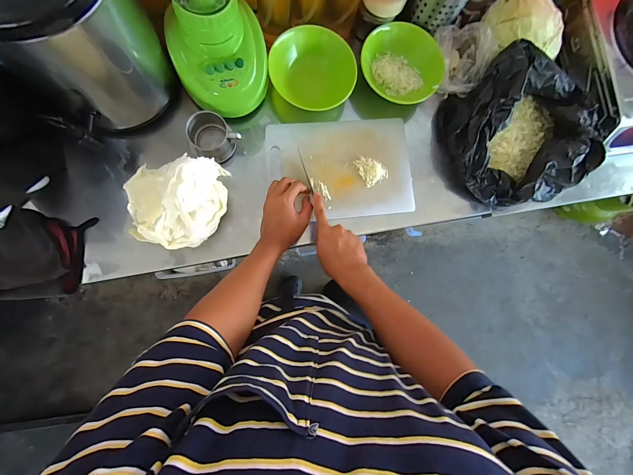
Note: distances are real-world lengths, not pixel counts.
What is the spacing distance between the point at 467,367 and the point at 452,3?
0.648 metres

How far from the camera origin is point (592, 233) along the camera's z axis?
1.523 metres

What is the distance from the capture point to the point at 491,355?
140.7 cm

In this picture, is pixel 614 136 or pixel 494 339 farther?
pixel 494 339

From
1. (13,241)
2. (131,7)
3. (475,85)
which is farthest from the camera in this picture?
(475,85)

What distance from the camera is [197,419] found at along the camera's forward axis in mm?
243

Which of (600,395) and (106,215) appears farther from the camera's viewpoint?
(600,395)

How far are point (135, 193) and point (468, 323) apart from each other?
58.51 inches

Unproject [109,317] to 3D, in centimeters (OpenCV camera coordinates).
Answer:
(-87.7, 34.0, 123.4)

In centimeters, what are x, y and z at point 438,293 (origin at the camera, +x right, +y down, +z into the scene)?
(60.2, 27.5, 143.2)

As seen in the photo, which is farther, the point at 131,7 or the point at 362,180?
the point at 362,180

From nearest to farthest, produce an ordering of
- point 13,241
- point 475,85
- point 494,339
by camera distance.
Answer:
point 13,241 → point 475,85 → point 494,339

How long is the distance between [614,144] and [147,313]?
1.620 metres

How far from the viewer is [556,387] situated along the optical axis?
147.2 cm

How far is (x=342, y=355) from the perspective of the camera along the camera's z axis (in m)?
0.354

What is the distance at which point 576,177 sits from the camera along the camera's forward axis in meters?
0.570

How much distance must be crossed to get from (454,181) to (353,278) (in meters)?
0.365

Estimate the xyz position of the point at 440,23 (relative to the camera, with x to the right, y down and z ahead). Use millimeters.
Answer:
(252, -434, 591)

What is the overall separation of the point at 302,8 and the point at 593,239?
1.817 m

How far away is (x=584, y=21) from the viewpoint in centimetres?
62.2

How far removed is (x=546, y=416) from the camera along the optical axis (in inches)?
56.22

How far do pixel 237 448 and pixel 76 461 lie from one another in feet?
0.397

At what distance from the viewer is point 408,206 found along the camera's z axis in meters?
0.626
